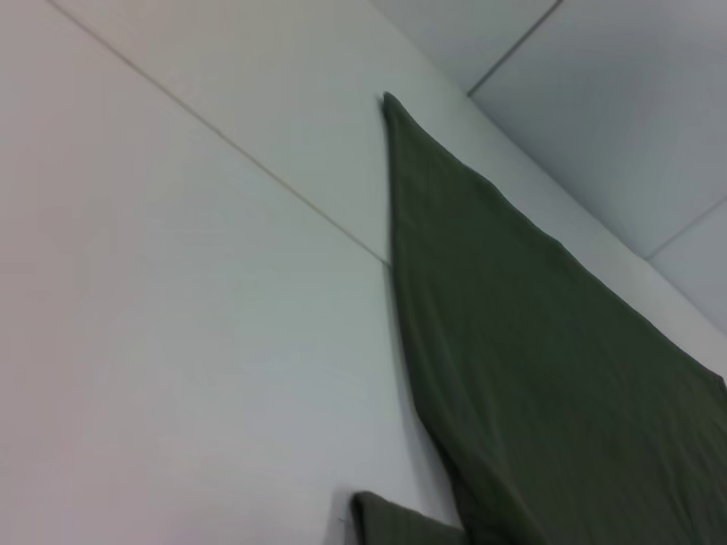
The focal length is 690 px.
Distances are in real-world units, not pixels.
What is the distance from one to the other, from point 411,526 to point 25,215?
0.17m

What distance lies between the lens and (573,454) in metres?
0.39

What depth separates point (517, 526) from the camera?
0.950 ft

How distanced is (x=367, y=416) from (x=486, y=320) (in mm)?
174

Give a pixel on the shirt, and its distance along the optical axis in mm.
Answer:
(534, 375), 433 mm

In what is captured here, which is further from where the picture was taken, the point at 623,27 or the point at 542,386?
the point at 623,27

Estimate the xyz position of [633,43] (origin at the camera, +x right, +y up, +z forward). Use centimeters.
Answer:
(34.5, 29.1, 87.0)

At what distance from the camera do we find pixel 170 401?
21.6 cm

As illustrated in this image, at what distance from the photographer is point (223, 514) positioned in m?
0.20

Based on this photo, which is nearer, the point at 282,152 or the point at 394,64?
the point at 282,152

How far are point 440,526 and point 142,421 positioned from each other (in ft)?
0.42

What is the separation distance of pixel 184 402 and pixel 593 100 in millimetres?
824

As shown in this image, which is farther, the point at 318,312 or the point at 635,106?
the point at 635,106

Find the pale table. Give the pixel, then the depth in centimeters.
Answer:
[172, 340], 23.4 centimeters

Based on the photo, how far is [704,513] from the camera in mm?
476

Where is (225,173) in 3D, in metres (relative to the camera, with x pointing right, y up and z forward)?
(-0.063, 0.051, 0.336)

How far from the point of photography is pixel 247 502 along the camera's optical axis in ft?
0.69

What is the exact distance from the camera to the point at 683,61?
0.88 meters

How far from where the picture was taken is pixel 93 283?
226 mm
